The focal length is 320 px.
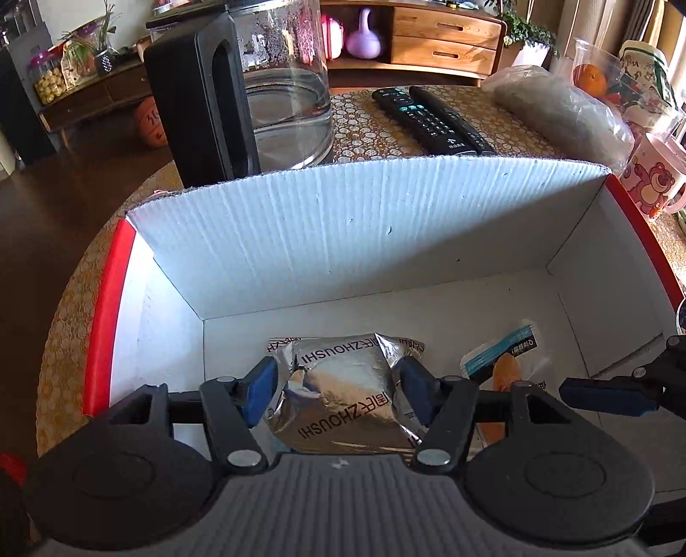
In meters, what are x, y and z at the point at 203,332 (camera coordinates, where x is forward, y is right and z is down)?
(0.208, -0.096, 0.037)

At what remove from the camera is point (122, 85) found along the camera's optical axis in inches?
43.99

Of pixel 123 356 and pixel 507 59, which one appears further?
pixel 507 59

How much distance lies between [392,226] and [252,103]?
0.442ft

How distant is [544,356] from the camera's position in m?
0.179

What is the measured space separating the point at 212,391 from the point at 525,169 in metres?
0.172

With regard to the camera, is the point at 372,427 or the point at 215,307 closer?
the point at 372,427

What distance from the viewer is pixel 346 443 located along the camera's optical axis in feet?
0.423

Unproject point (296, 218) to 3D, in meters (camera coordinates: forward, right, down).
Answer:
(0.153, -0.023, -0.029)

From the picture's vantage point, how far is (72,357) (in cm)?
19.6

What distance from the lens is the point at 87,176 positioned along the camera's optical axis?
114.9cm

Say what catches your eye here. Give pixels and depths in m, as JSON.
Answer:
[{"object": "white box", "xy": [364, 240], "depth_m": 0.174}, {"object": "silver packet", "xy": [343, 386], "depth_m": 0.140}]

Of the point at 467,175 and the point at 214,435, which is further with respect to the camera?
the point at 467,175

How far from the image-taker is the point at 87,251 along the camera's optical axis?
25.9cm

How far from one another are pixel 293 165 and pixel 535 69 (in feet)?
1.347

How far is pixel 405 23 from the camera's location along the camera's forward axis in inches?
40.84

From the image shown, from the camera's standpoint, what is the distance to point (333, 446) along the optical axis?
0.425 feet

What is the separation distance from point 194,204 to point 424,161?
0.347 feet
